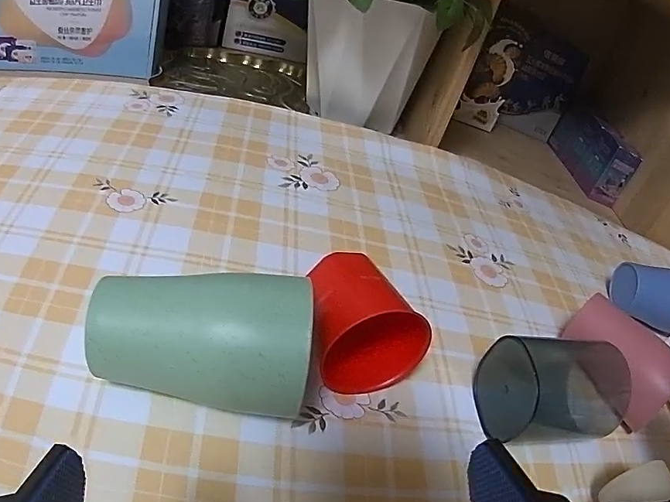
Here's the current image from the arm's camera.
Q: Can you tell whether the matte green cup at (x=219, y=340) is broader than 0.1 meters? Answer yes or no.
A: no
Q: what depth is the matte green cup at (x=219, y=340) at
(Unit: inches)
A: The matte green cup at (x=219, y=340) sits about 8 inches away.
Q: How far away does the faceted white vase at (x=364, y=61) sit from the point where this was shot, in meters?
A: About 0.47 meters.
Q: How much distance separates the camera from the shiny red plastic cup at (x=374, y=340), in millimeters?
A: Depth: 290 millimeters.
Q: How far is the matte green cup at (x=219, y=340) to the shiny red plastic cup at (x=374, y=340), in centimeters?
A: It's about 12 centimeters.
